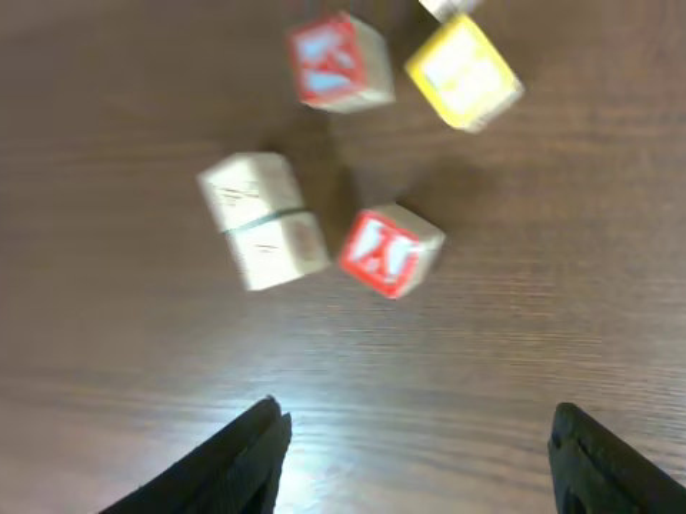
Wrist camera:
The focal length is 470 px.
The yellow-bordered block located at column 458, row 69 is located 0.133 metres from the end effector's fingertips.
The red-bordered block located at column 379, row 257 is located 0.114 metres from the end effector's fingertips.
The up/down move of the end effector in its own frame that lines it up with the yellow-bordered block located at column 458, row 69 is 0.063 metres up.
